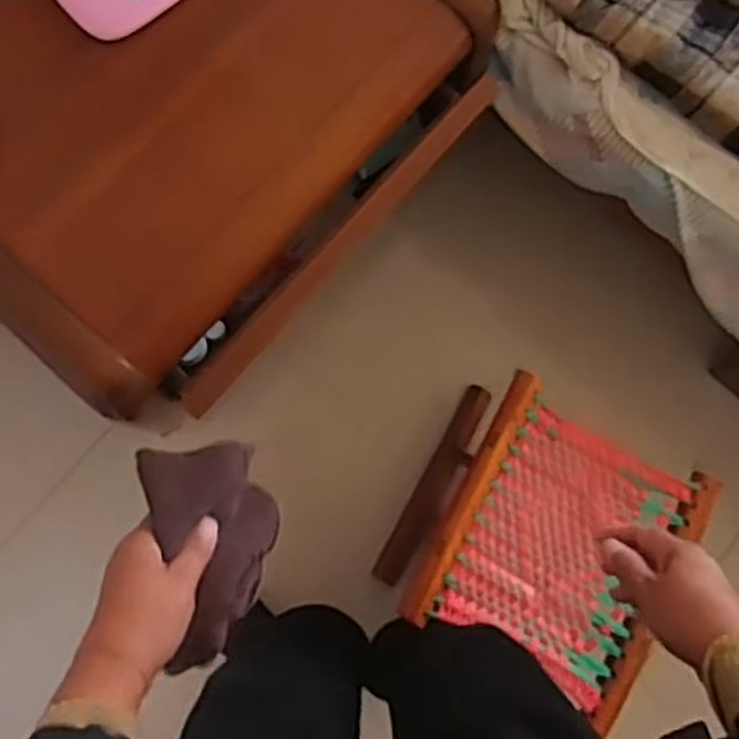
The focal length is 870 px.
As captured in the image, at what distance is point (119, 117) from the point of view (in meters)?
0.823

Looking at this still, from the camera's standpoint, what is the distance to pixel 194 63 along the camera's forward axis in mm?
829

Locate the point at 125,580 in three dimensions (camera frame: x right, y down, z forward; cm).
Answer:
(-14.7, 11.9, 52.5)

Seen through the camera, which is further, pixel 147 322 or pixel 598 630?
pixel 598 630

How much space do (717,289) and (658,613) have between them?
1.832ft

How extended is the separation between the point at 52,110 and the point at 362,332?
32.43 inches

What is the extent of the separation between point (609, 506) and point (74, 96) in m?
0.748

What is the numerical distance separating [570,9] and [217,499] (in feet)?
2.097

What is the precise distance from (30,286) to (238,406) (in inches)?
28.19

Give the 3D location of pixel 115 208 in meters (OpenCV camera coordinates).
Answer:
(-0.249, -0.160, 0.815)

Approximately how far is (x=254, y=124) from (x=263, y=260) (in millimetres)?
136

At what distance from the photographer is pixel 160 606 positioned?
1.713 feet

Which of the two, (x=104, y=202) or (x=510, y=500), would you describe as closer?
(x=104, y=202)

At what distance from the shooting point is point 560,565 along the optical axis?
3.490 feet

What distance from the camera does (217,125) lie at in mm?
829

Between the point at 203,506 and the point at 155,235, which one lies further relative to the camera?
the point at 155,235

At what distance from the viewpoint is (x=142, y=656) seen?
0.506 m

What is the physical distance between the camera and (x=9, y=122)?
0.806 metres

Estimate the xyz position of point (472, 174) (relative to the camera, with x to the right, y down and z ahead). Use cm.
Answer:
(16.5, -33.5, 144.8)

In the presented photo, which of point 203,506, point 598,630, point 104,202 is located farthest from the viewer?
point 598,630

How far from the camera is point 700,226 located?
3.230 feet

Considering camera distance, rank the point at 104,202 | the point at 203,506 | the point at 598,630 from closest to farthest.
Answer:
1. the point at 203,506
2. the point at 104,202
3. the point at 598,630

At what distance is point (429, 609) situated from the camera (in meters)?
1.029
